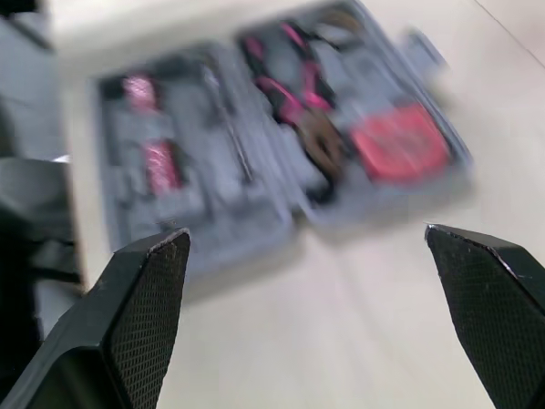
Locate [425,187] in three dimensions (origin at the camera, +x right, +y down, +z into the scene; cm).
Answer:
(9.8, -1.1, 22.7)

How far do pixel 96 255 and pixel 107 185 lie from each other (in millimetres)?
52

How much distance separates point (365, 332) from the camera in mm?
208

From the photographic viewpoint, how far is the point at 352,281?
8.75 inches

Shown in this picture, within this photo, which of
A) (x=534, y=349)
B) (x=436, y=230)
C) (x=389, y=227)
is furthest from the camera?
(x=389, y=227)

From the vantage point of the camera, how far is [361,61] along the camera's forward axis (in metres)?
0.293

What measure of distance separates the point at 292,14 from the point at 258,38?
5.4 centimetres

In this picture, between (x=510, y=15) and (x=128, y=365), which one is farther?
(x=510, y=15)

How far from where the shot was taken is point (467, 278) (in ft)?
0.267

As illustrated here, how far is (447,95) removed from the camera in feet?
0.915

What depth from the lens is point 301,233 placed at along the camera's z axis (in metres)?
0.240

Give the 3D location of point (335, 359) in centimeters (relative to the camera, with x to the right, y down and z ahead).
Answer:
(3.7, 9.0, 20.5)

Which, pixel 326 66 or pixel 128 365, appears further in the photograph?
pixel 326 66

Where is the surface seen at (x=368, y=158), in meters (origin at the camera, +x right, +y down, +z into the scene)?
(0.065, -0.031, 0.239)

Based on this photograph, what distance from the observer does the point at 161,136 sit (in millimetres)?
276

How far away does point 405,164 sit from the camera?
0.232 meters

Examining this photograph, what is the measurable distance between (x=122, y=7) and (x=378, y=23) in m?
0.267

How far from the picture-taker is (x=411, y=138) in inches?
9.51

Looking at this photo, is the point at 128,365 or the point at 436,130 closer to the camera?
the point at 128,365

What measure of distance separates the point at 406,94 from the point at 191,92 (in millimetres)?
174

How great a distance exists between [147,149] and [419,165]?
19.6cm

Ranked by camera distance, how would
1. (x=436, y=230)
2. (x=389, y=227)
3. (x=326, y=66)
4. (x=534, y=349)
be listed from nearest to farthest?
(x=534, y=349)
(x=436, y=230)
(x=389, y=227)
(x=326, y=66)

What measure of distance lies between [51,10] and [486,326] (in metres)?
0.497
